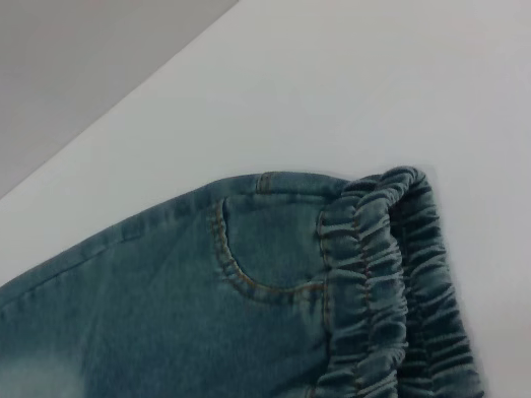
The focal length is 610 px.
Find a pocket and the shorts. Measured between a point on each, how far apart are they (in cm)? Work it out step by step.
Pocket: pixel (265, 239), depth: about 36.8 cm
Shorts: pixel (259, 332), depth: about 35.3 cm
Difference in the image plane: about 5.4 cm
Depth difference = 36.8 - 35.3 = 1.5 cm
Distance = sqrt(difference in the image plane^2 + depth difference^2) = sqrt(5.4^2 + 1.5^2) = 5.6 cm
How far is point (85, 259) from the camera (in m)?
0.498
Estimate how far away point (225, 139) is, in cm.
42.9
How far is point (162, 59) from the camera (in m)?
0.496
